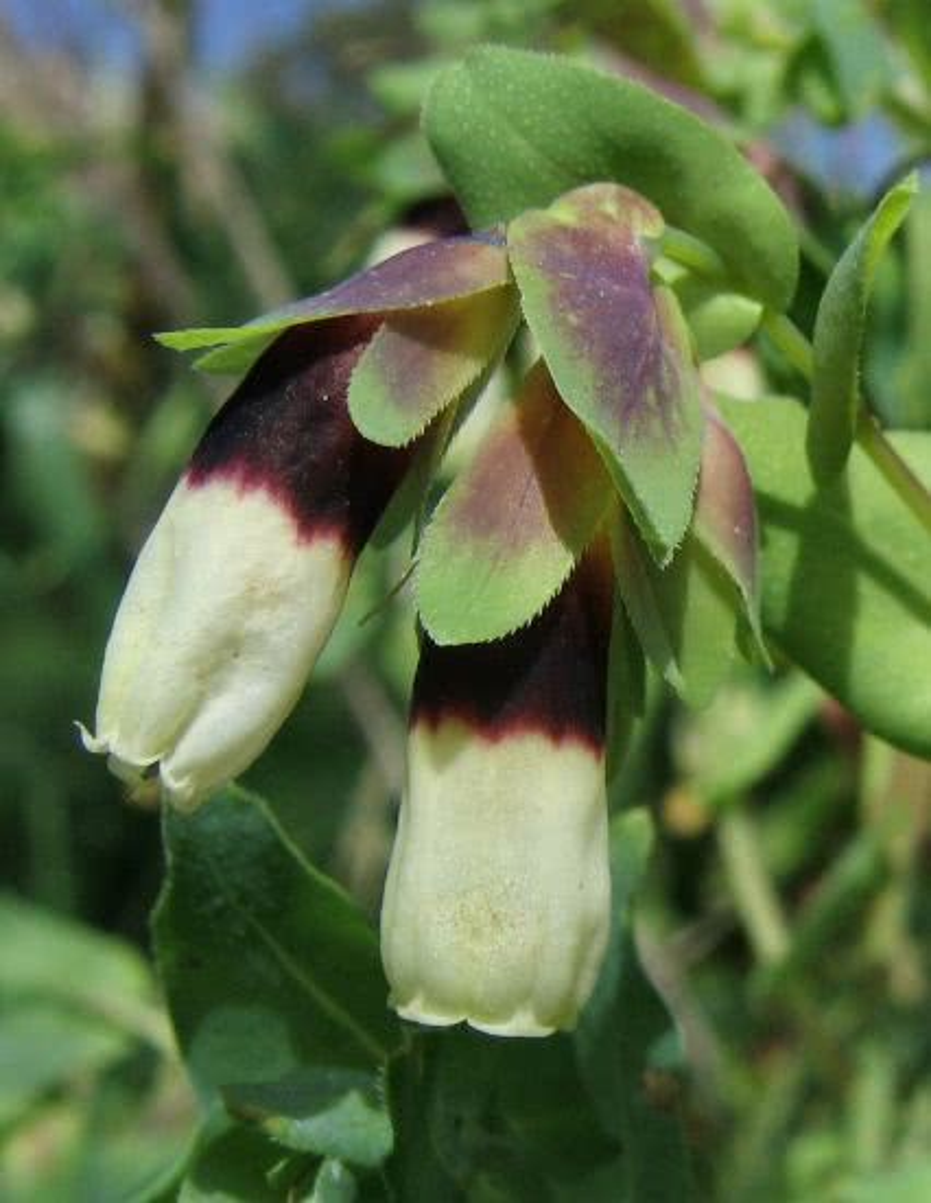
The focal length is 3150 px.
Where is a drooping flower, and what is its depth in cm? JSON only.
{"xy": [492, 578], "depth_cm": 11.1}
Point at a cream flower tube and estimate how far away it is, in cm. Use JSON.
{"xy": [245, 567], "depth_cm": 11.0}
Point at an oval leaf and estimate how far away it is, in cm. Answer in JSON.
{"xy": [617, 346], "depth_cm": 11.2}
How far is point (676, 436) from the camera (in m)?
0.111
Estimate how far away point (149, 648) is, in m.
0.109
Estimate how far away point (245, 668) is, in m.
0.110
